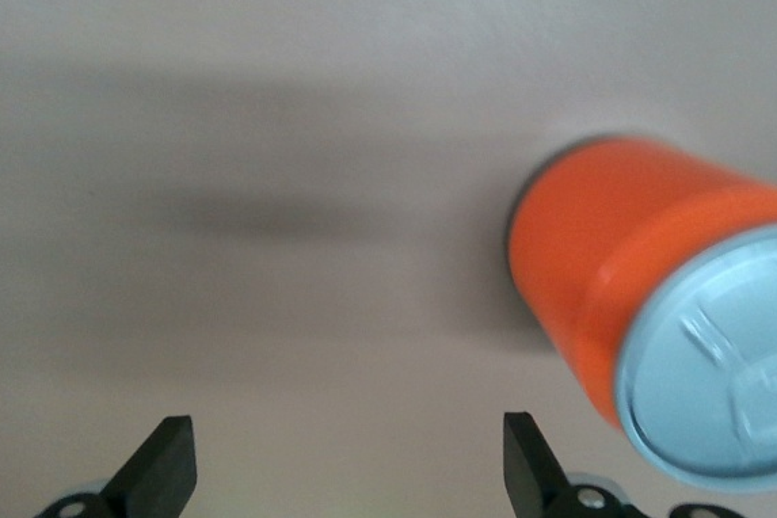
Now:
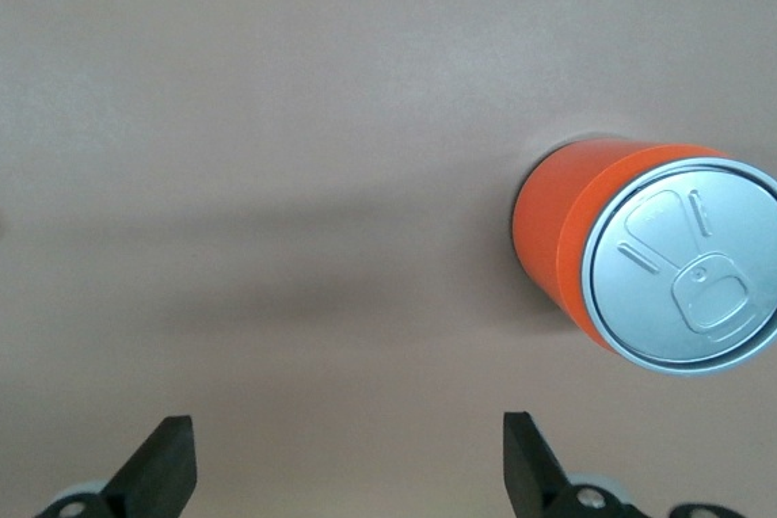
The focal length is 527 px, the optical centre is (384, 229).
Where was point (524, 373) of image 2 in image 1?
[484, 393]
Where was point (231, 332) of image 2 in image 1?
[132, 297]
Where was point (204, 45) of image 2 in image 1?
out of view
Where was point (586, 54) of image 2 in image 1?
[655, 24]
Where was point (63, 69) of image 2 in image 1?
out of view
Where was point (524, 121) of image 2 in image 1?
[555, 96]
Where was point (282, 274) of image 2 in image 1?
[208, 236]
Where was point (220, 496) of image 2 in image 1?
[101, 477]
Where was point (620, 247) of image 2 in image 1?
[681, 324]
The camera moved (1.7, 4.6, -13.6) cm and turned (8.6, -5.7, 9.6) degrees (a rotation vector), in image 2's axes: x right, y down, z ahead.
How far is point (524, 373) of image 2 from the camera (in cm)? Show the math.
Match in image 1: (484, 393)
Lens distortion: small
With the camera's turn undone = (484, 393) rotated by (-8.6, 5.7, -9.6) degrees = (583, 465)
Parallax in y = 465 - 373 = 92 px
Pixels from centre = 465 - 229 = 236 px
Depth = (focal length * move down - pixels from centre * move ahead) / parallax = (527 * 4.6 - 236 * (-13.6)) / 92 = (2424.2 - (-3209.6)) / 92 = 5633.8 / 92 = 61.2 cm
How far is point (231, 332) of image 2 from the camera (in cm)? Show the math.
Match in image 1: (132, 297)
Lens distortion: small
With the camera's turn undone = (132, 297) rotated by (-8.6, 5.7, -9.6) degrees = (207, 412)
Parallax in y = 412 - 332 = 80 px
Pixels from centre = 412 - 229 = 183 px
Depth = (focal length * move down - pixels from centre * move ahead) / parallax = (527 * 4.6 - 183 * (-13.6)) / 80 = (2424.2 - (-2488.8)) / 80 = 4913 / 80 = 61.4 cm
